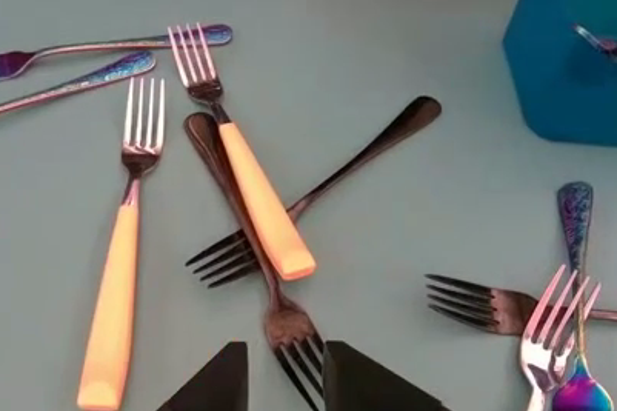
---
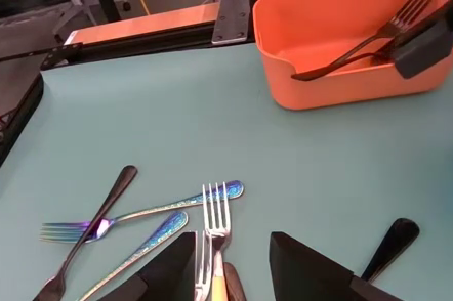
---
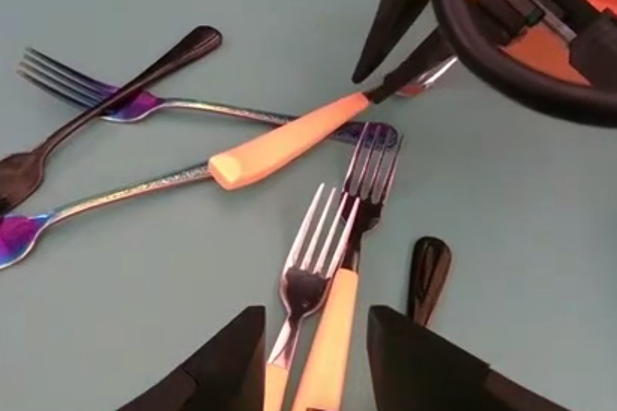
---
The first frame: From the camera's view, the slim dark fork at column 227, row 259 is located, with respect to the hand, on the left.
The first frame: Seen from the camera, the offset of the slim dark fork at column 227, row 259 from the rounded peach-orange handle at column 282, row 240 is 0.028 m left, 0.009 m down and 0.011 m forward.
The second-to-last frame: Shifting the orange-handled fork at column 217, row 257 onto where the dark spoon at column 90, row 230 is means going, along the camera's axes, 0.126 m left, 0.017 m up and 0.048 m forward.
